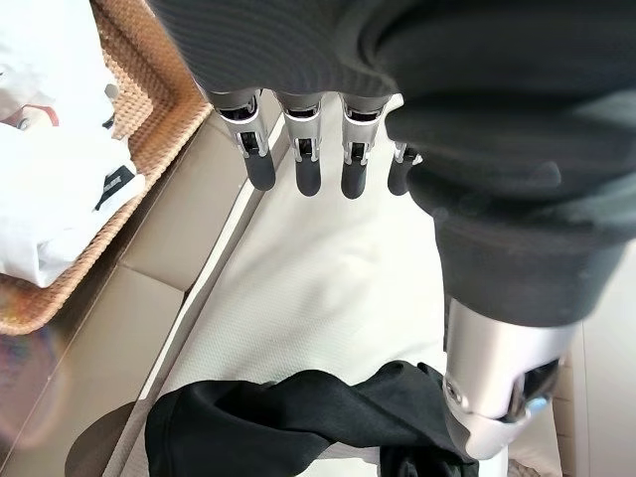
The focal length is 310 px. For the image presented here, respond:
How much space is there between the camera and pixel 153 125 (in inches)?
17.57

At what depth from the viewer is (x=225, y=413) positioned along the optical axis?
0.271m

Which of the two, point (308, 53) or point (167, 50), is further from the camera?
point (167, 50)

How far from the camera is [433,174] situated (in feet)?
0.199

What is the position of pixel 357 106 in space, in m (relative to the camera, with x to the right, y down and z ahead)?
(0.011, -0.062, 0.130)

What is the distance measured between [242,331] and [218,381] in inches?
2.15

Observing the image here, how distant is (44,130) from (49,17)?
113 mm

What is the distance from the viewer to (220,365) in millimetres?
328

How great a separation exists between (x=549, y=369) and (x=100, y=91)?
456mm

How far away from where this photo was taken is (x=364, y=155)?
0.160m

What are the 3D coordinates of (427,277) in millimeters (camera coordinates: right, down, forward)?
(152, 35, 493)

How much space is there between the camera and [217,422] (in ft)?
0.872

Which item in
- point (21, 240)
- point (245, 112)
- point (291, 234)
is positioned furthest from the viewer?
point (291, 234)

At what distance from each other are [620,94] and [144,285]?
0.402 metres

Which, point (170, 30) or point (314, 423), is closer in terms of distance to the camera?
point (170, 30)

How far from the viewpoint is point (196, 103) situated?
0.425 meters

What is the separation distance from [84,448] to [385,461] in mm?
298

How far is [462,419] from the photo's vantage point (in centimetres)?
8.4

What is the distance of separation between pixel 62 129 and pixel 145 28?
0.201 m

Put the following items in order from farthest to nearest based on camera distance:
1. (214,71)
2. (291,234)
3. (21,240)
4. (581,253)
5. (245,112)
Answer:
(291,234)
(21,240)
(245,112)
(214,71)
(581,253)

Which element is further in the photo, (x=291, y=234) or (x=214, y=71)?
(x=291, y=234)

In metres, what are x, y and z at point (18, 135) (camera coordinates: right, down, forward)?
(-0.260, -0.099, 0.252)

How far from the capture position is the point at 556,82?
0.041 metres
